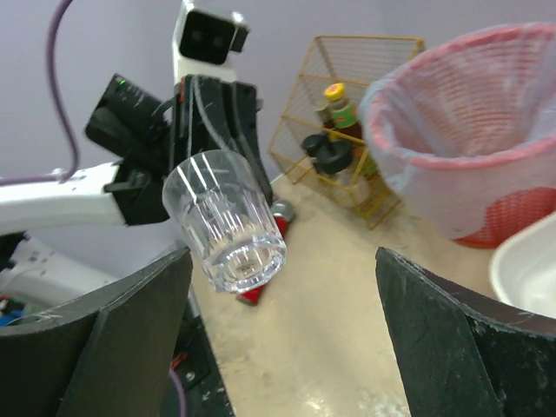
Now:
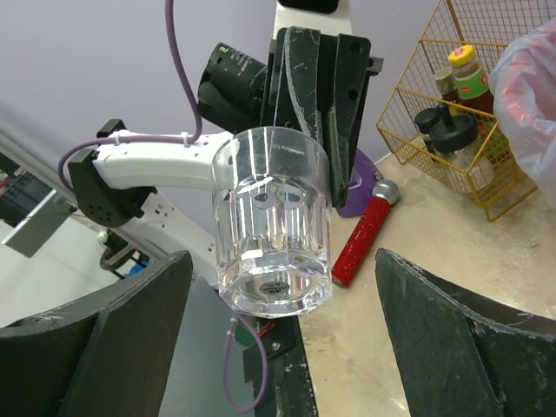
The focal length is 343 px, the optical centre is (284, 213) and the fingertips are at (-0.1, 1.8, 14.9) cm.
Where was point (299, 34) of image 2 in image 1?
[205, 80]
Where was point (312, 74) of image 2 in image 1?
[221, 110]
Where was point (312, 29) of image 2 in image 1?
[214, 77]
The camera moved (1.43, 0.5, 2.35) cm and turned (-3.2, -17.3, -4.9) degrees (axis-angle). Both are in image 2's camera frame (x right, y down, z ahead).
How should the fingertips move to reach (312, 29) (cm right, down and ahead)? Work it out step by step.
In image 1: (214, 77)
Lens distortion: small
Corrected for the turn = (214, 77) rotated by (3.2, 17.3, 4.9) degrees = (331, 55)
Parallax in y = 55 - 29 = 26 px
Pixels from centre = 55 - 213 = -158 px
Depth = (focal length * move down - pixels from centre * move ahead) / parallax = (343 * 0.5 - (-158) * 2.35) / 26 = (171.5 - (-371.3)) / 26 = 542.8 / 26 = 20.9 cm
Right of the camera = (x - centre x) * depth / focal length = (312 - 284) * 20.9 / 343 = 1.7 cm
Down from the camera = (y - centre y) * depth / focal length = (29 - 213) * 20.9 / 343 = -11.2 cm
Offset = (right, down, depth) - fingertips = (1.7, -11.2, 20.9) - (-0.1, 1.8, 14.9) = (1.8, -13.0, 6.0) cm
Would closing now pinch that exact spot? no
